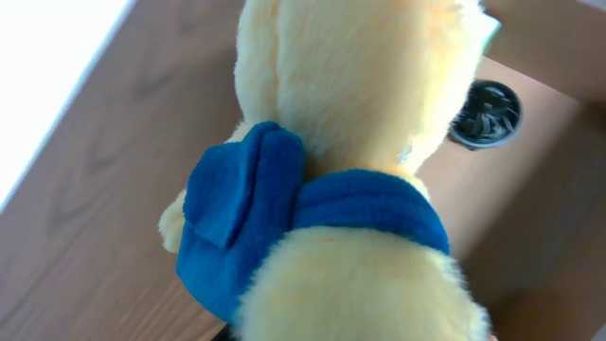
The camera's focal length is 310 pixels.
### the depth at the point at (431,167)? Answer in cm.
I'd say 25.5 centimetres.

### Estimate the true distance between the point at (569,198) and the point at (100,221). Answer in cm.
Straight line: 45.1 centimetres.

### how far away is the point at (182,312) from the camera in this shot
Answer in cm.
Maybe 30.7 centimetres.

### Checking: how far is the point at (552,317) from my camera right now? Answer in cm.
Maybe 20.5 centimetres.

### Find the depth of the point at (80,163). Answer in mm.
371 millimetres from the camera.

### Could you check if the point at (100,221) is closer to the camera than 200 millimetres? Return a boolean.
false

